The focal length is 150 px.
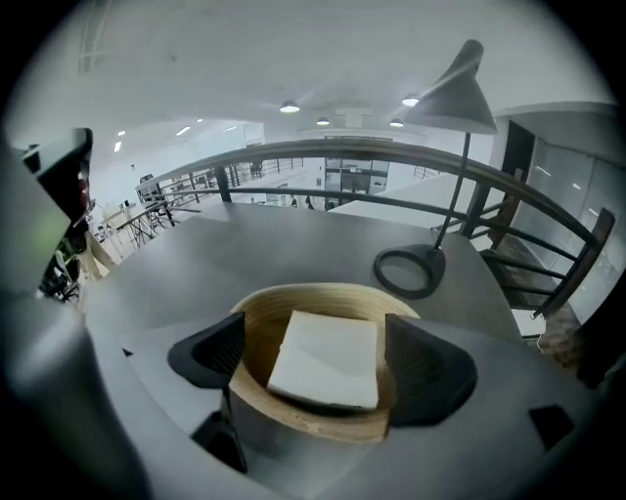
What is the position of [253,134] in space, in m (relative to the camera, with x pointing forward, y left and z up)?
(4.804, 2.359, 4.443)

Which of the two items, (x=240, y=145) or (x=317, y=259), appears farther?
(x=240, y=145)

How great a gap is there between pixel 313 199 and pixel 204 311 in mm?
8850

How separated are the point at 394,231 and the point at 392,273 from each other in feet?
0.714

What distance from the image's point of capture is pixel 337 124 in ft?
16.958

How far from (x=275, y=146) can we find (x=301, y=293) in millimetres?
728

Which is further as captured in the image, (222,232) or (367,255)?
(222,232)

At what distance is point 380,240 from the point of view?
1.389 feet

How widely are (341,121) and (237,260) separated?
277.18 inches

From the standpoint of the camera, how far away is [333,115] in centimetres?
478.4

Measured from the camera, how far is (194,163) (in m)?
0.857

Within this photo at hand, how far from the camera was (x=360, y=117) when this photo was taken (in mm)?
4473

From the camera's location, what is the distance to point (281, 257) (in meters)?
0.376

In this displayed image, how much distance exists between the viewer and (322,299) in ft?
0.604

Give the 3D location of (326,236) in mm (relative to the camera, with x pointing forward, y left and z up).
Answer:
(453, -38, 30)

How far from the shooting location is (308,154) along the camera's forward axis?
24.12 inches

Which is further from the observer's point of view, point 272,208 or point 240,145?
point 240,145
